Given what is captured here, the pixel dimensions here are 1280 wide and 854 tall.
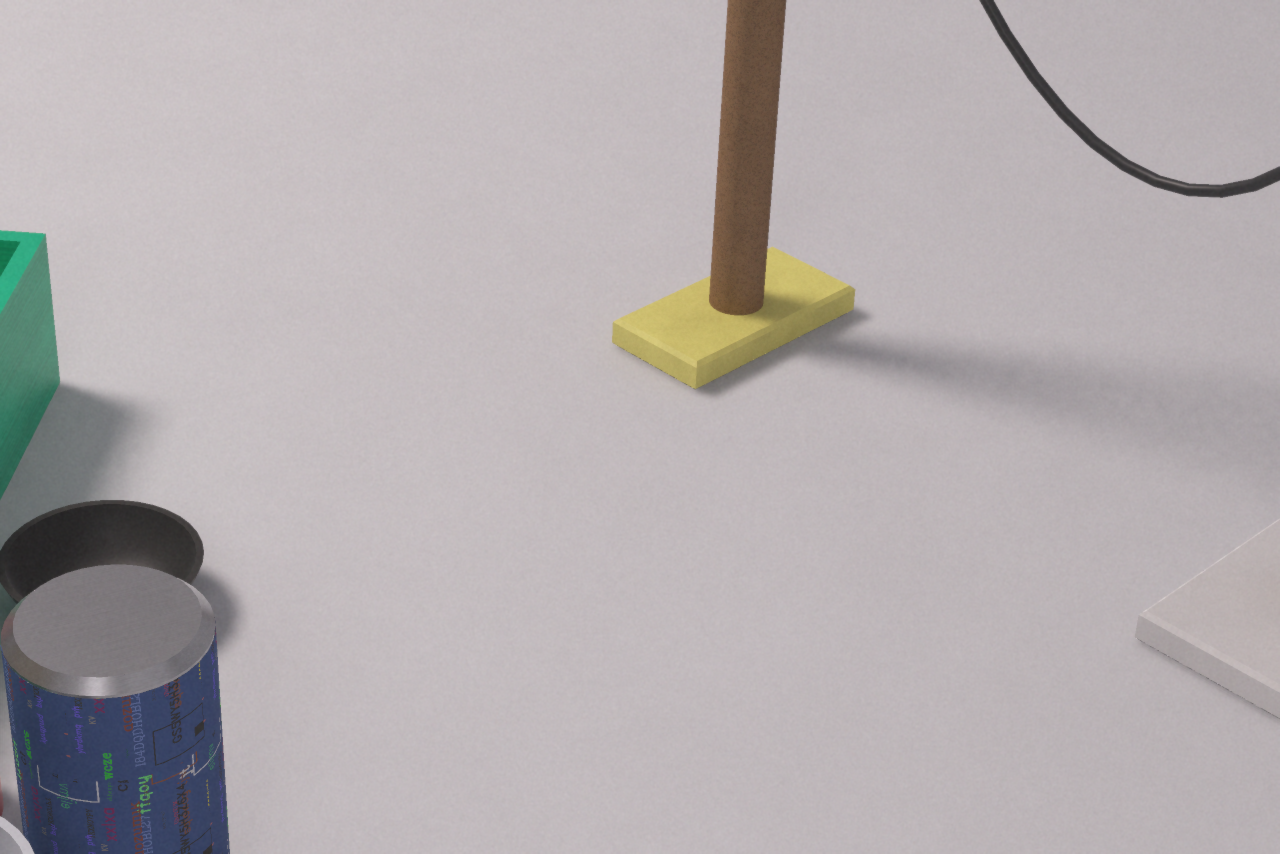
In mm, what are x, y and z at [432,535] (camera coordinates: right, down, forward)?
(-85, 45, 1058)

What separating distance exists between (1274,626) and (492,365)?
0.371 meters

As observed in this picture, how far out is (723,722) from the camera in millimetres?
965

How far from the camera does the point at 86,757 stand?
0.791 metres

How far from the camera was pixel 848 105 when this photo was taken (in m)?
1.413

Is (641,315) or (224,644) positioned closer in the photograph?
(224,644)

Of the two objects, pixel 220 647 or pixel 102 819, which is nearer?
pixel 102 819

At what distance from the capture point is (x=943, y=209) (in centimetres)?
131.5

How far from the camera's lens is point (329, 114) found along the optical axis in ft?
4.522

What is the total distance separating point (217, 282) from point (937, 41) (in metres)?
0.482

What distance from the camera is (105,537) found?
3.372 ft

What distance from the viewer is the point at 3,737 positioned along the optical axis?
94.1cm

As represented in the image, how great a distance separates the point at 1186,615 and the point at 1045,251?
0.319 m

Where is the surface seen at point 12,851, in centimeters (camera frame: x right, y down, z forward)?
(-18.6, 12.6, 76.3)

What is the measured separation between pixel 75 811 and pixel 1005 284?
0.602 metres

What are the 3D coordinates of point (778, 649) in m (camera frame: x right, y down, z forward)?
(0.054, 0.087, 1.003)

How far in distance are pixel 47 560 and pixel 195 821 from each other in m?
0.226

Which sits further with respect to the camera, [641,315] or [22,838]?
[641,315]

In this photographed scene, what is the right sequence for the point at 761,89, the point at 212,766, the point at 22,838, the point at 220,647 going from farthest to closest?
the point at 761,89
the point at 220,647
the point at 212,766
the point at 22,838

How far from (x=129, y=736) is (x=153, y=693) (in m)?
0.016

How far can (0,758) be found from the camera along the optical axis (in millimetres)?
931

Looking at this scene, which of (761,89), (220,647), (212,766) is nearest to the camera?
(212,766)

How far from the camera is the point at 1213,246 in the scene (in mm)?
1294
